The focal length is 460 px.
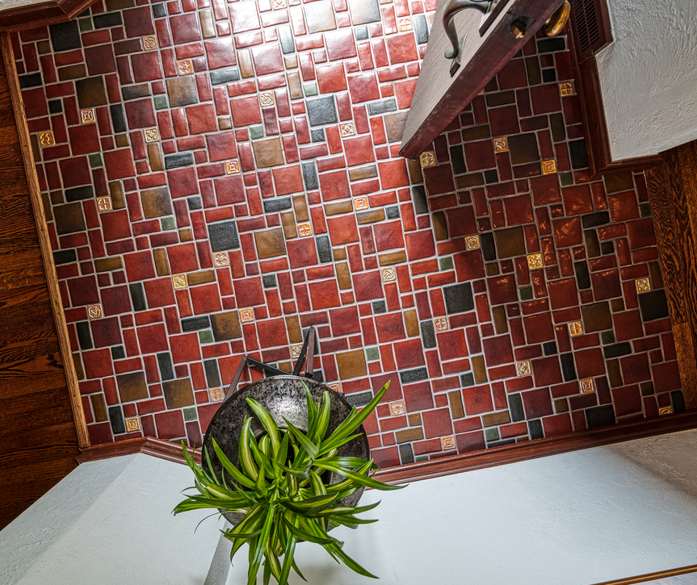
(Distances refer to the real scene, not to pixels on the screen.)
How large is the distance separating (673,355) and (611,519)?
44.3 inches

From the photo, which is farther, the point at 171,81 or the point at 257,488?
the point at 171,81

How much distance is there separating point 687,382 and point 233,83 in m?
2.77

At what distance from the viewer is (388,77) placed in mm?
2296

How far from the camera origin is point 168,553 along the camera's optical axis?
1.57 meters

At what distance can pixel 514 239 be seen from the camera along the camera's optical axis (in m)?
2.34

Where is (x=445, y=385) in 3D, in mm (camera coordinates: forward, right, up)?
(2368, 501, -480)

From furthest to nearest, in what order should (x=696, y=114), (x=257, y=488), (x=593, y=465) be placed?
(x=593, y=465), (x=696, y=114), (x=257, y=488)

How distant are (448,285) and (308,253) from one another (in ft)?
2.42

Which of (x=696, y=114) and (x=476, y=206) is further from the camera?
(x=476, y=206)

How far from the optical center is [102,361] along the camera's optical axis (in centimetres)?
233

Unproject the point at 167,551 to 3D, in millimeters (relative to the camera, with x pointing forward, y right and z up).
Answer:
(1575, -617, -884)

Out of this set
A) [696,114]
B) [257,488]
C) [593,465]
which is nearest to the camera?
[257,488]

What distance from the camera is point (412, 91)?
7.54ft

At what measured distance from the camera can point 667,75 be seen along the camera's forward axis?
4.98 feet

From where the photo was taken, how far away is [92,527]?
5.03 feet

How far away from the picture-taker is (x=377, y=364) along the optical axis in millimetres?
2361

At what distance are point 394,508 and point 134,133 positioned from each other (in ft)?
7.13

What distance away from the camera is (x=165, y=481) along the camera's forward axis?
79.5 inches

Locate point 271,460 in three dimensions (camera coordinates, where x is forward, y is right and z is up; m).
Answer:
(1.27, -0.21, -0.46)

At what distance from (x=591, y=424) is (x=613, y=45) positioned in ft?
5.90

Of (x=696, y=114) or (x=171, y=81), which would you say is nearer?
(x=696, y=114)

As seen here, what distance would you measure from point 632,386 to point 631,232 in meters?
0.80
